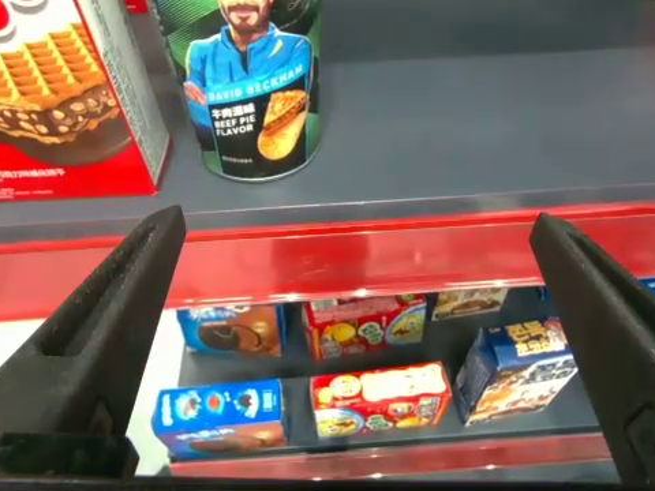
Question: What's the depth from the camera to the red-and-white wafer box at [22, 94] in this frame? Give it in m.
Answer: Its depth is about 0.180 metres.

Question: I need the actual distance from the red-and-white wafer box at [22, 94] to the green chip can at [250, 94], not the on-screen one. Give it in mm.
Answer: Just about 93 millimetres.

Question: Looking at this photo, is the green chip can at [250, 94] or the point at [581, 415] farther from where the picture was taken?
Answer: Farther: the point at [581, 415]

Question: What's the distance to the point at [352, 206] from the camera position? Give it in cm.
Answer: About 21.7 centimetres from the camera.

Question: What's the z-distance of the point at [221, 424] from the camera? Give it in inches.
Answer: It's roughly 18.1 inches from the lens.

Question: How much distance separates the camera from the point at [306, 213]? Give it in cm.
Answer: Roughly 21.8 centimetres.

